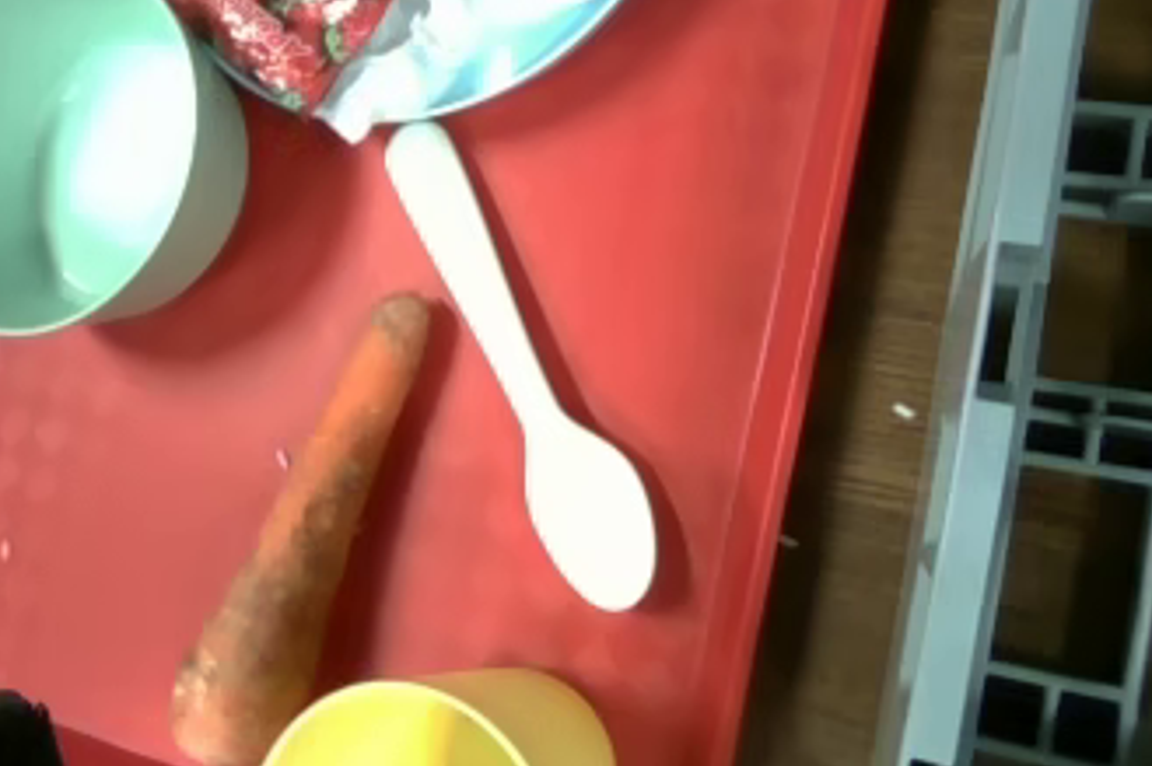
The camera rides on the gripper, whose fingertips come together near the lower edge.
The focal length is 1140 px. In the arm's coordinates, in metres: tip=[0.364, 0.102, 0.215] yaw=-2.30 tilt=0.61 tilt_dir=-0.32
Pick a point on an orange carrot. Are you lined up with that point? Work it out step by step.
Orange carrot: pixel (250, 669)
Where the gripper would land if lowered vertically: (806, 568)
Offset right in the picture ≈ -0.150 m
Offset up in the picture ≈ -0.030 m
Picture right, in the arm's axes = (cos(yaw), sin(yaw)) = (cos(-2.30), sin(-2.30)) = (-0.666, -0.746)
Picture up, in the arm's axes = (-sin(yaw), cos(yaw)) = (0.746, -0.666)
Move = offset right × picture right + offset up × picture up = -0.150 × (-0.666, -0.746) + (-0.030) × (0.746, -0.666) = (0.078, 0.132) m
Goal = tip + move = (0.364, 0.102) + (0.078, 0.132) = (0.442, 0.234) m
Length of the move = √(0.078² + 0.132²) = 0.153 m
Lined up (within 0.02 m)? 0.153 ≥ 0.02, so no
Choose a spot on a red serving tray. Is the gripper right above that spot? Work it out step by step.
Red serving tray: pixel (85, 477)
Where the gripper would land if lowered vertically: (806, 568)
Offset right in the picture ≈ -0.239 m
Offset up in the picture ≈ 0.023 m
Picture right, in the arm's axes = (cos(yaw), sin(yaw)) = (cos(-2.30), sin(-2.30)) = (-0.666, -0.746)
Picture up, in the arm's axes = (-sin(yaw), cos(yaw)) = (0.746, -0.666)
Move = offset right × picture right + offset up × picture up = -0.239 × (-0.666, -0.746) + 0.023 × (0.746, -0.666) = (0.176, 0.163) m
Goal = tip + move = (0.364, 0.102) + (0.176, 0.163) = (0.540, 0.265) m
Length of the move = √(0.176² + 0.163²) = 0.240 m
Lined up (within 0.02 m)? 0.240 ≥ 0.02, so no
